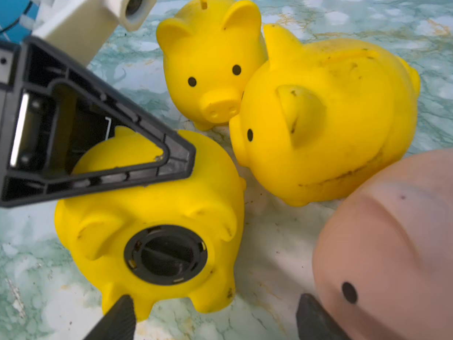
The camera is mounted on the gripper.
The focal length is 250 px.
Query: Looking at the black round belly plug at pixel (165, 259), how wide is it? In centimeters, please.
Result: Around 4 cm, I'd say.
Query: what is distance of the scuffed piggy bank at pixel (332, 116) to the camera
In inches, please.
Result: It's 5 in away.
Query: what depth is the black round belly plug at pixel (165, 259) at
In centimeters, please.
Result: Depth: 13 cm.
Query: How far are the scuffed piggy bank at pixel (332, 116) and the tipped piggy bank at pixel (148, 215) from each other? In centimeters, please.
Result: ~11 cm
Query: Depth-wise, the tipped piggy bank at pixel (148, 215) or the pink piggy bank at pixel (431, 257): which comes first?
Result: I'd say the pink piggy bank.
